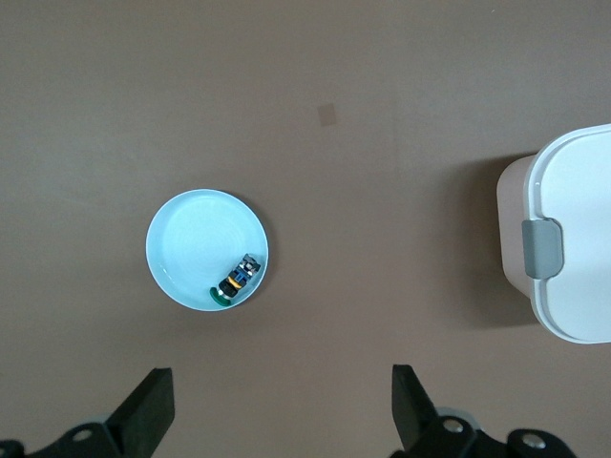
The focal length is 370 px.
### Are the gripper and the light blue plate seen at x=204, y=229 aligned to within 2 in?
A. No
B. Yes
A

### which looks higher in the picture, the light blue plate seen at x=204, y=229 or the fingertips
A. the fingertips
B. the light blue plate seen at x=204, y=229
B

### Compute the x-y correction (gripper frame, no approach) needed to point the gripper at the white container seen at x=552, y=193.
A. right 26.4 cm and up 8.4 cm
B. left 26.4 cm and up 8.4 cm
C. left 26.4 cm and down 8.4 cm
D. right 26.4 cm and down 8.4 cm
A

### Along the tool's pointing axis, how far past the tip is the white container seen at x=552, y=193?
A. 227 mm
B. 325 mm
A

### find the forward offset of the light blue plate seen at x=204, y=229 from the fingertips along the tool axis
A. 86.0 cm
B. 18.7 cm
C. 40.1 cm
C

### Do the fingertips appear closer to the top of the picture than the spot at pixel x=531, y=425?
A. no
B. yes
B

